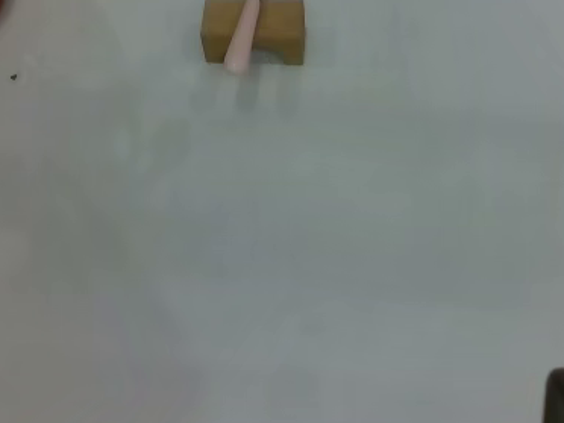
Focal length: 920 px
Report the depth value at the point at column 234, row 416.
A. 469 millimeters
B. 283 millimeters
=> A.
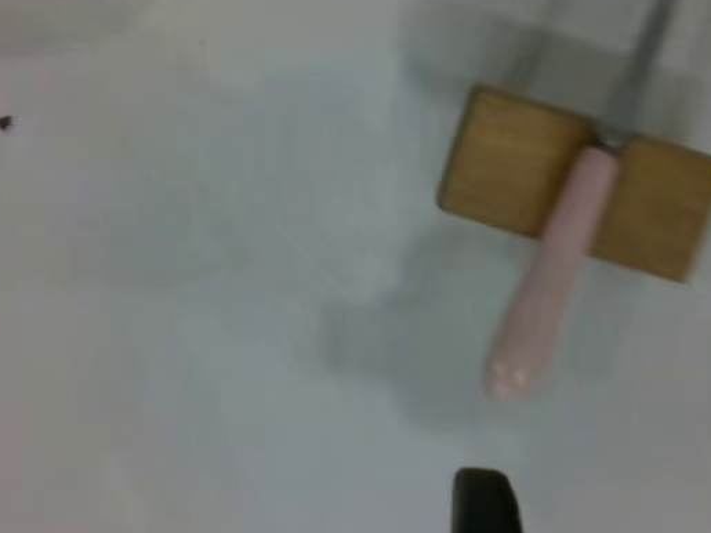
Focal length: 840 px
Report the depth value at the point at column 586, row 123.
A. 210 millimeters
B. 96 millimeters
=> A.
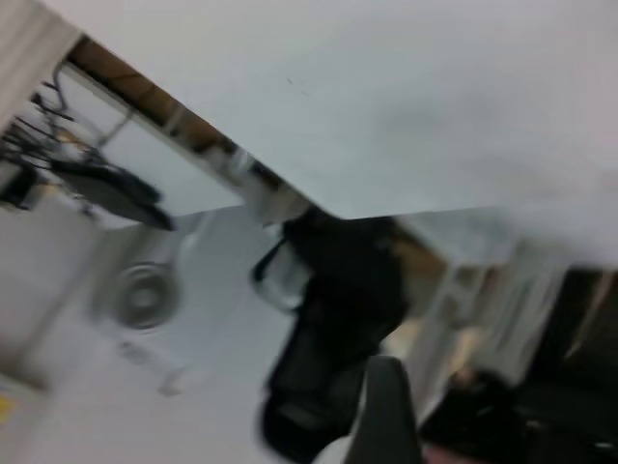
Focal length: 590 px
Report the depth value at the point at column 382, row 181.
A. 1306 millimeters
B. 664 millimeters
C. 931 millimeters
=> B.
